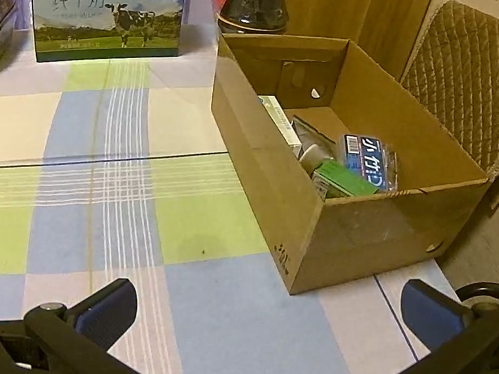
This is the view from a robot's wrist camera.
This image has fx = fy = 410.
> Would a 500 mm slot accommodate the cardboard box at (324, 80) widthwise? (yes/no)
yes
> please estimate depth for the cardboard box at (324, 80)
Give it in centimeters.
The camera sees the cardboard box at (324, 80) at a depth of 62.9 cm.
